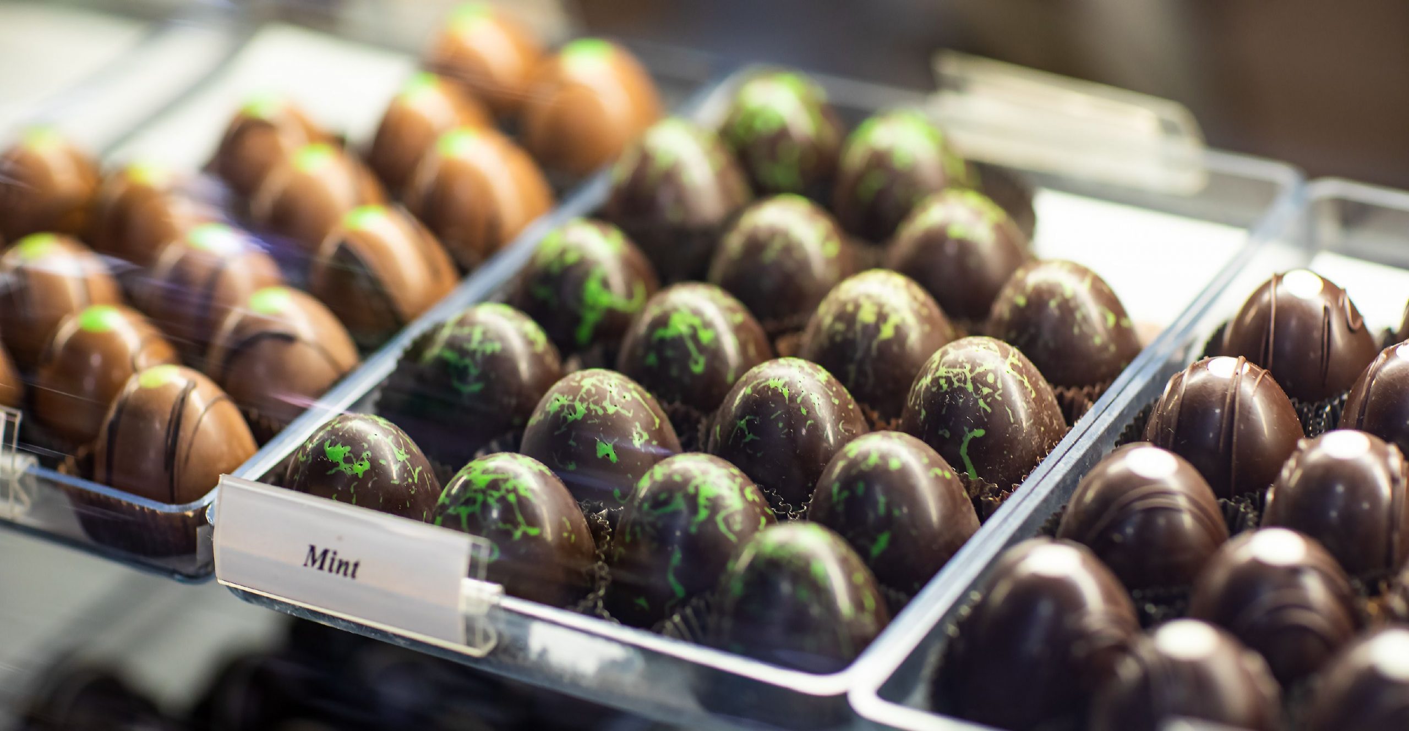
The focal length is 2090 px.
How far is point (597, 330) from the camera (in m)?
0.480
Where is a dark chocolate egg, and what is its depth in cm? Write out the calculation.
Pixel: (1278, 600)
Opposite edges: (1209, 561), (1349, 641)
Size in pixels = √((1349 - 1209)² + (641 - 561)²) = 161 px
Real size ≈ 2.6 cm
Distance = focal length · real size / size in pixels = 2090 · 2.6 / 161 = 33.8 cm
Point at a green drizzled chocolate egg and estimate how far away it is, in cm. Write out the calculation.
Pixel: (680, 536)
Opposite edges: (613, 616), (736, 468)
Size in pixels = √((736 - 613)² + (616 - 468)²) = 192 px
Real size ≈ 3.5 cm
Distance = focal length · real size / size in pixels = 2090 · 3.5 / 192 = 38.1 cm
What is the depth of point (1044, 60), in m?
0.591
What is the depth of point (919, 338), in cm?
43.8
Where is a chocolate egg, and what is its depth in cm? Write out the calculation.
Pixel: (798, 600)
Opposite edges: (717, 589), (888, 611)
Size in pixels = √((888 - 717)² + (611 - 589)²) = 172 px
Real size ≈ 2.9 cm
Distance = focal length · real size / size in pixels = 2090 · 2.9 / 172 = 35.2 cm
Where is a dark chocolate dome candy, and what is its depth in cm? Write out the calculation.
Pixel: (471, 380)
Opposite edges: (399, 424), (544, 334)
Size in pixels = √((544 - 399)² + (424 - 334)²) = 171 px
Real size ≈ 3.6 cm
Distance = focal length · real size / size in pixels = 2090 · 3.6 / 171 = 44.0 cm
